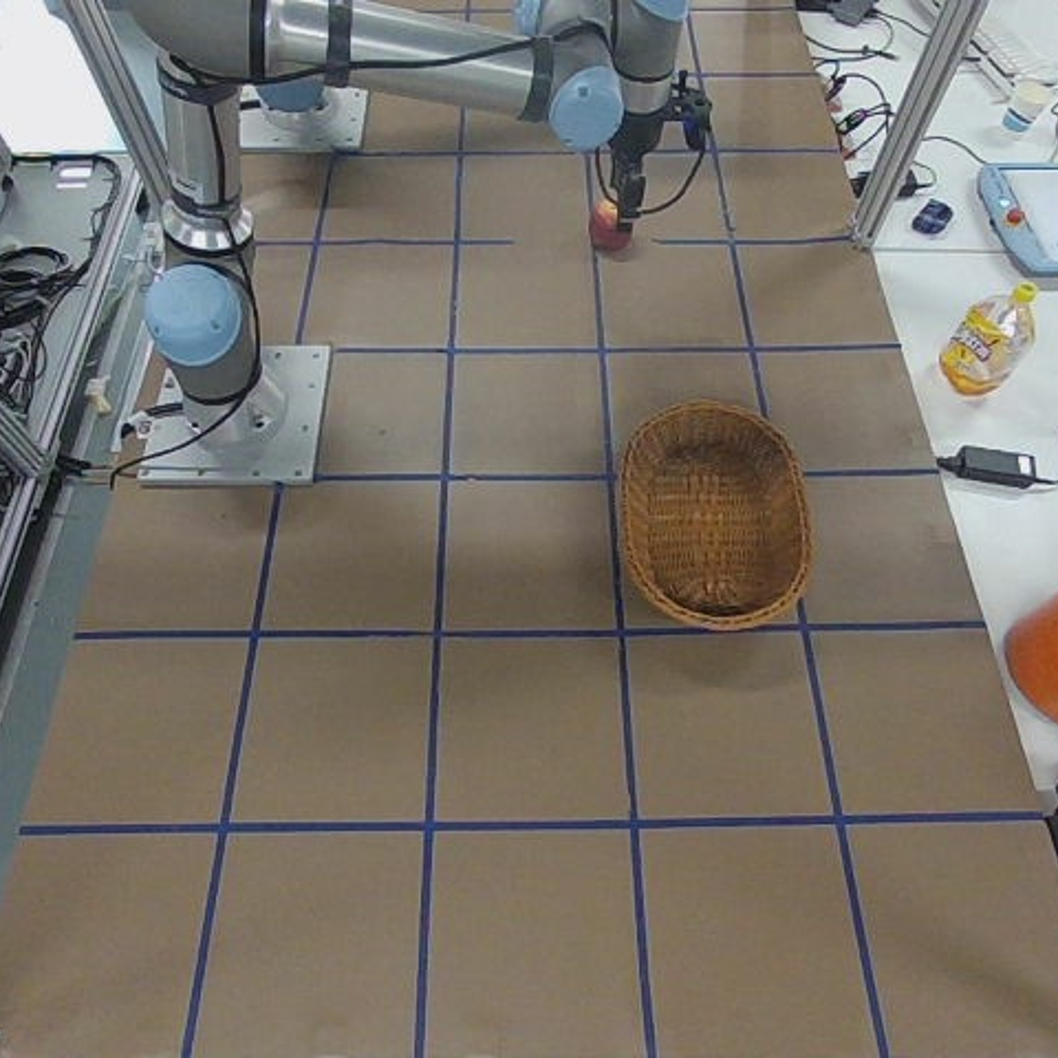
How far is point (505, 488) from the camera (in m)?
1.172
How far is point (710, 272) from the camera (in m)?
1.376
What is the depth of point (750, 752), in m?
0.982
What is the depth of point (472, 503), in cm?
115.9
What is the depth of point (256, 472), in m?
1.179
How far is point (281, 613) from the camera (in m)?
1.080
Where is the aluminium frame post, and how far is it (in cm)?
(951, 42), 110.1 cm
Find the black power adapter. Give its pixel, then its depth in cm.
(1008, 466), 125.4 cm
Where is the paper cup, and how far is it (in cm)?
(1019, 115), 164.7 cm
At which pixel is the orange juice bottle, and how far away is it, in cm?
(990, 342), 126.2 cm
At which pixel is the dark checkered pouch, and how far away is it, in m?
(933, 217), 1.520 m
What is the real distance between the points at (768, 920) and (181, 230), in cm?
110.3
